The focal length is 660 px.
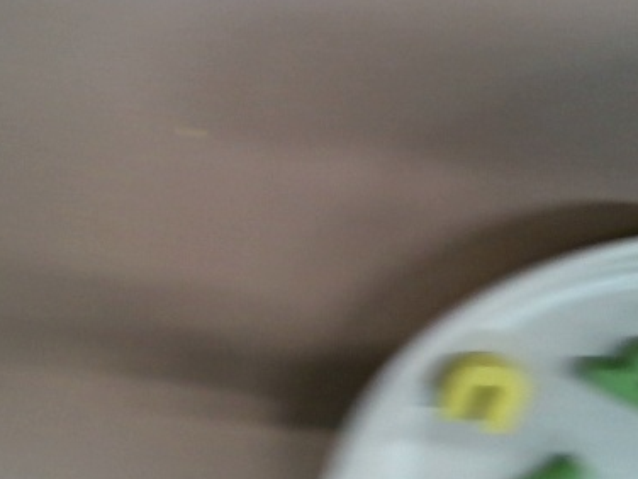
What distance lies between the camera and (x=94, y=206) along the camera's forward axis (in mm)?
192

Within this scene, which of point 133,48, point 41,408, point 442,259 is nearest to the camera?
point 133,48

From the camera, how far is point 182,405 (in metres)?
0.221

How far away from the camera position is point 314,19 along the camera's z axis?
6.72 inches

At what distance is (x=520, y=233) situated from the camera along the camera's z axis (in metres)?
0.194

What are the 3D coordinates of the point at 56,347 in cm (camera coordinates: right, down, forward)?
(-8.7, 3.6, 21.2)

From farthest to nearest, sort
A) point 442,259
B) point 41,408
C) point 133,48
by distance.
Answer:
point 41,408 > point 442,259 > point 133,48

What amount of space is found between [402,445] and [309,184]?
96 millimetres

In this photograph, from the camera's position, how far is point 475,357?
202 millimetres

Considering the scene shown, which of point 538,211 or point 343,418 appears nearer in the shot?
point 538,211

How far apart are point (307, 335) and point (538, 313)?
7.1 centimetres

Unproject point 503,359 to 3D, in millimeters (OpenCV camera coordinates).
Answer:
(57, 37, 205)

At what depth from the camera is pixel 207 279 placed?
20.1cm

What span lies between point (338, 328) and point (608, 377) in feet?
0.280

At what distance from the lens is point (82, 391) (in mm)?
219

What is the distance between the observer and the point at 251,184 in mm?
189

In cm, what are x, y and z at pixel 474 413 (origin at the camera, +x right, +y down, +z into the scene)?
(4.9, 5.5, 20.8)

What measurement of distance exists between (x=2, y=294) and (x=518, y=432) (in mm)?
174

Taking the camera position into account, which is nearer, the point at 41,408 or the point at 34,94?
the point at 34,94

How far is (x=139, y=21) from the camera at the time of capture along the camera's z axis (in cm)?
17.1

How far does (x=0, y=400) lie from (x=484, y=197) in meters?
0.174

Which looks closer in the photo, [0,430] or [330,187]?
[330,187]

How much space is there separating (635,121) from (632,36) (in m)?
0.022
